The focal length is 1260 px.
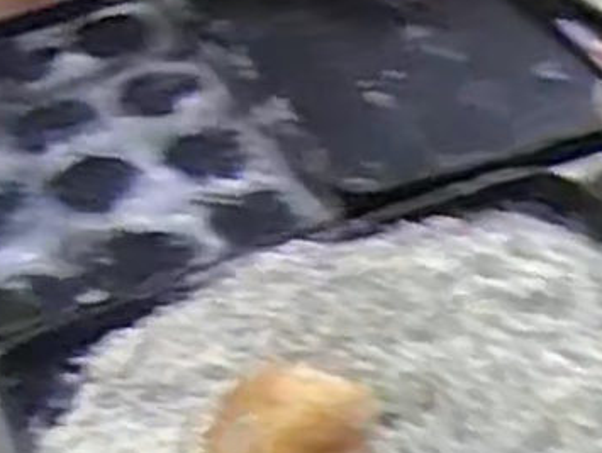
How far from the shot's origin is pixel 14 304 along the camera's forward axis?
1142 millimetres

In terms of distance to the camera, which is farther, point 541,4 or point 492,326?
point 541,4

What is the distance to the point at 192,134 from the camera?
4.412 feet

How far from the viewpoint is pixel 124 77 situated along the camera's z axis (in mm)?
1428

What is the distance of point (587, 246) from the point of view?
1.15m

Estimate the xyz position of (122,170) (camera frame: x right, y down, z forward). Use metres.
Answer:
(-0.183, -0.058, 1.293)

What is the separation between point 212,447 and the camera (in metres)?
0.96

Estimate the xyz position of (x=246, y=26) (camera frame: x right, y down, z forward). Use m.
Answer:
(-0.063, -0.232, 1.475)

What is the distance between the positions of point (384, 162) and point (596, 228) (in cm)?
23.4

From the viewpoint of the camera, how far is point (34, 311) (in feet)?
3.70

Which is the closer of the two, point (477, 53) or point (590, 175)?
point (590, 175)

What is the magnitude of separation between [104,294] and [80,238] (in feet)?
0.32

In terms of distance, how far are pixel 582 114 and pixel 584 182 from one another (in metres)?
0.07

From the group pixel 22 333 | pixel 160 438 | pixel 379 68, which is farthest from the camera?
pixel 379 68

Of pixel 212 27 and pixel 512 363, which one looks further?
pixel 212 27

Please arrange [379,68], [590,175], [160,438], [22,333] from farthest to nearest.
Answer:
[379,68] → [590,175] → [22,333] → [160,438]

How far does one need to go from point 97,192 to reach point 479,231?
38.3 centimetres

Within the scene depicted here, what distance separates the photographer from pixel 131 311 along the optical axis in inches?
44.06

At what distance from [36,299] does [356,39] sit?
53.9cm

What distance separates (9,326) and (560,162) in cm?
54.8

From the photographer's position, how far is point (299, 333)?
1083 millimetres

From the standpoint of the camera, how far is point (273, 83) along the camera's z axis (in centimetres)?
140.0

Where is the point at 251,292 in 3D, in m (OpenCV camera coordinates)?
(-0.044, 0.059, 1.116)
